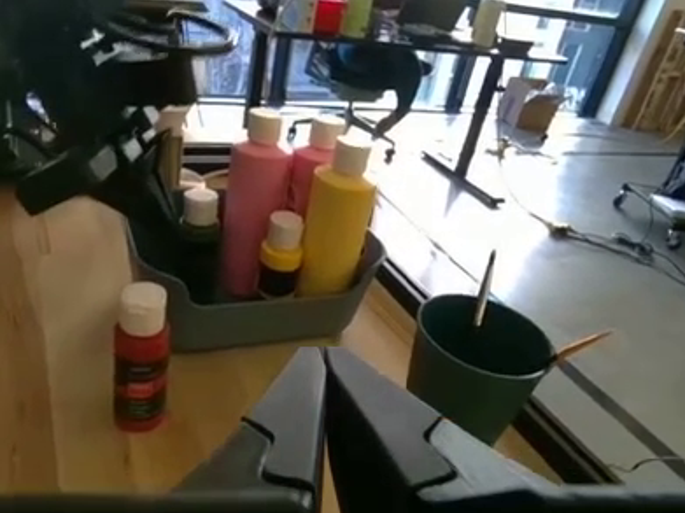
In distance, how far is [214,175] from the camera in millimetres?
721

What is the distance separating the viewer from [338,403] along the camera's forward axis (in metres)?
0.09

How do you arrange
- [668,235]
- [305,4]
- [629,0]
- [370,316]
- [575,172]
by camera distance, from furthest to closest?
[629,0] → [575,172] → [668,235] → [305,4] → [370,316]

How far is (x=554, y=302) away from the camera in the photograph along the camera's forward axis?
239.9 centimetres

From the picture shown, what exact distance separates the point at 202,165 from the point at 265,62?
76.37 inches

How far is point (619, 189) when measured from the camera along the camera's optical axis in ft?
12.59

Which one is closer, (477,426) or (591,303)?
(477,426)

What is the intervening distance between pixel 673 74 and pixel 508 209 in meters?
2.83

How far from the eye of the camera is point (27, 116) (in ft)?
2.04

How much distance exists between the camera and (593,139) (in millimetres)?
4879

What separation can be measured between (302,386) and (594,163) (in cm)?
458.6

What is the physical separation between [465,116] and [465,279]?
216.0cm

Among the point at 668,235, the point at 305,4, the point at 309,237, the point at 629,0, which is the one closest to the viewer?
the point at 309,237

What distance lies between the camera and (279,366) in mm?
443

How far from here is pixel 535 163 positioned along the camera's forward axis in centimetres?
401.8

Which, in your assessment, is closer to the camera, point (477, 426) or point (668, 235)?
point (477, 426)

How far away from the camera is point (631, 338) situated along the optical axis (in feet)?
7.45

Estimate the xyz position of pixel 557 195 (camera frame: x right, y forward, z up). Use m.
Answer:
(1.264, 3.537, 0.362)

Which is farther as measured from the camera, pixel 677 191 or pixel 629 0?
pixel 629 0

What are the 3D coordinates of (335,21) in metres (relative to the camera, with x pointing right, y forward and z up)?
(-0.036, 2.350, 0.961)

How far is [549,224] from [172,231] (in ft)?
9.65

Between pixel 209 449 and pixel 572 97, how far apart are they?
5.49m

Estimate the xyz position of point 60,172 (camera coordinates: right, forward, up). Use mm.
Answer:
(-159, 304, 48)
